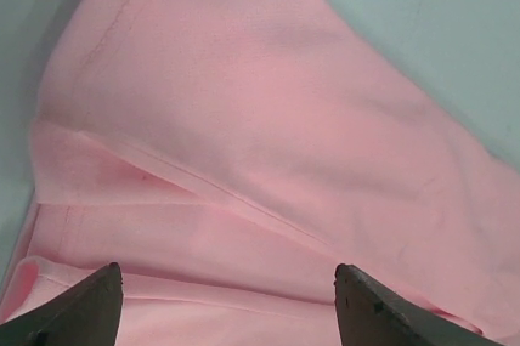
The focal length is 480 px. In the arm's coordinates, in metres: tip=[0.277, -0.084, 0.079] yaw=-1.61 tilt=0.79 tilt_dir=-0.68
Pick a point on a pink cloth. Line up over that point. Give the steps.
Pink cloth: at (239, 228)
Spot straight below the gripper: (142, 223)
Gap right in the picture: about 0.049 m
Gap up in the picture: about -0.010 m
Picture right, in the arm's axes = (cos(yaw), sin(yaw)) = (cos(-1.61), sin(-1.61)) = (-0.039, -0.999)
Picture up, in the arm's axes = (-sin(yaw), cos(yaw)) = (0.999, -0.039)
Move = gap right * picture right + gap up * picture up = 0.049 * (-0.039, -0.999) + (-0.010) * (0.999, -0.039) = (-0.012, -0.049) m
Goal = tip + move = (0.277, -0.084) + (-0.012, -0.049) = (0.265, -0.133) m
Length of the move = sqrt((-0.012)^2 + (-0.049)^2) = 0.050 m
Already lined up (within 0.02 m)? 0.050 >= 0.02, so no
